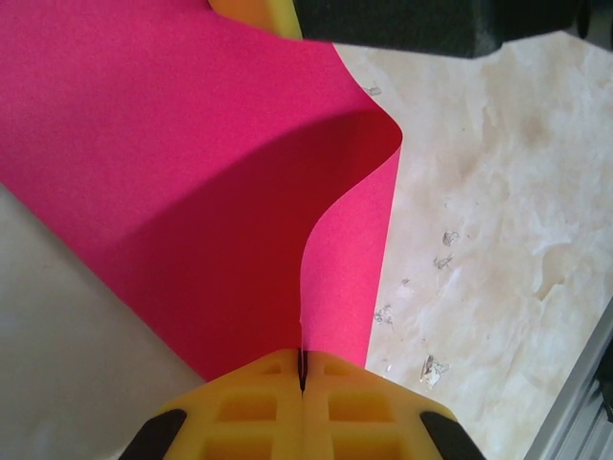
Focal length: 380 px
Prompt: How much distance separates the camera from the spot at x=379, y=395? Use a full sentence.
Response: In this image, the depth of the spot at x=379, y=395 is roughly 7.0 centimetres.

Prompt: depth from camera for the spot at x=49, y=79
Use a full sentence.
Response: In camera coordinates, the spot at x=49, y=79 has a depth of 8.1 centimetres.

Prompt: How far into the scene is the spot at x=555, y=164, counting from the camera? Use a full sentence.
Response: Measured from the camera, the spot at x=555, y=164 is 20.7 centimetres away.

